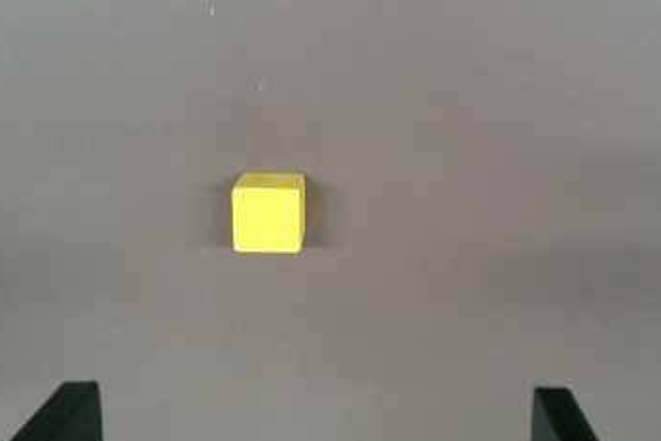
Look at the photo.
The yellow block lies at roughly 0.536 m from the camera.
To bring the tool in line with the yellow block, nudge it left.
